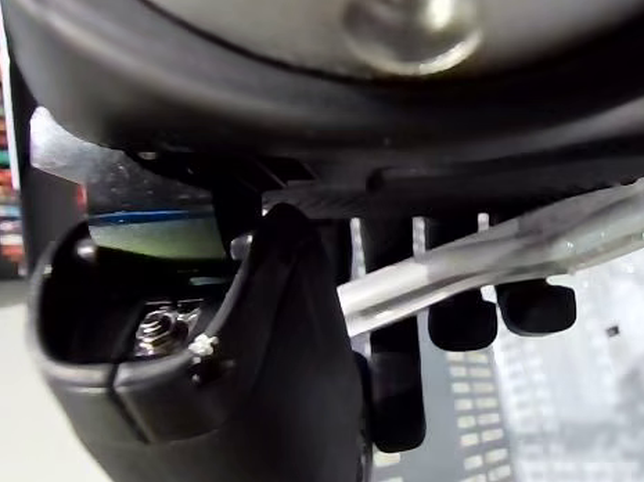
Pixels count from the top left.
the spot at pixel 376,202 distance from viewpoint: 79 mm
the spot at pixel 76,25 depth (from camera): 47 mm
the spot at pixel 323,105 camera range: 50 mm
the spot at pixel 292,389 depth estimate: 60 mm
the spot at pixel 460,150 distance from lens: 54 mm
the spot at pixel 323,105 ↔ the spot at pixel 605,432 distance: 346 mm
measured distance the spot at pixel 76,25 to the spot at pixel 640,457: 356 mm
